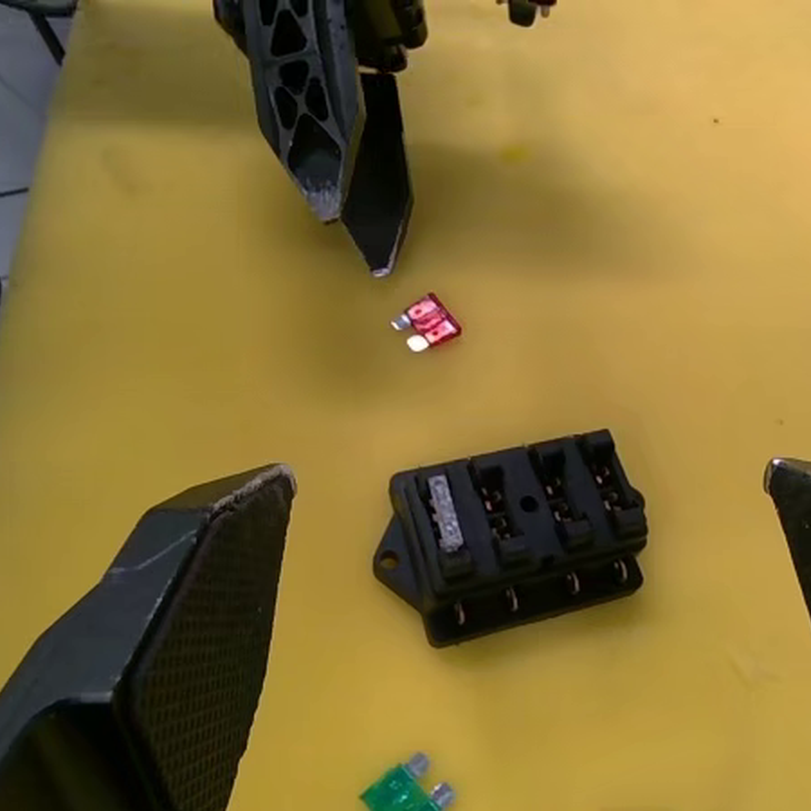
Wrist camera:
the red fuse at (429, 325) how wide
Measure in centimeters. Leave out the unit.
1.7

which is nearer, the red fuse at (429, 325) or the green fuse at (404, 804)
green fuse

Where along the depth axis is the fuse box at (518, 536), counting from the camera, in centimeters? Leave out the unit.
18.2

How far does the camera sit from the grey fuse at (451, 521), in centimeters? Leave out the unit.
18.3

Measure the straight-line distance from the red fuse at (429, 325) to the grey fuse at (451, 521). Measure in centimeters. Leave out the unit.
8.3

